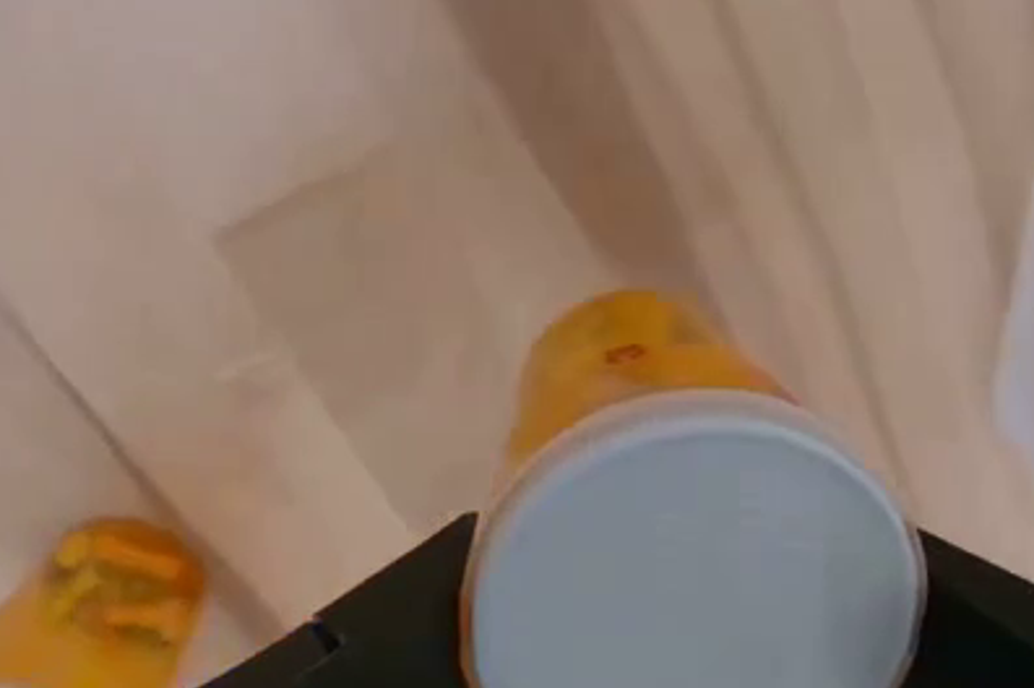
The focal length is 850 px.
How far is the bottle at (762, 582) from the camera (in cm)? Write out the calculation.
Actual size ≈ 4.3 cm
Edges: (489, 506), (918, 626)
Size in pixels = sqrt((918 - 489)^2 + (626 - 506)^2) = 445 px
Distance = focal length * actual size / size in pixels = 850 * 4.3 / 445 = 8.2 cm
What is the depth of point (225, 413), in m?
0.196
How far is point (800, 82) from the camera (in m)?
0.178
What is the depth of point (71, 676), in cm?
16.6
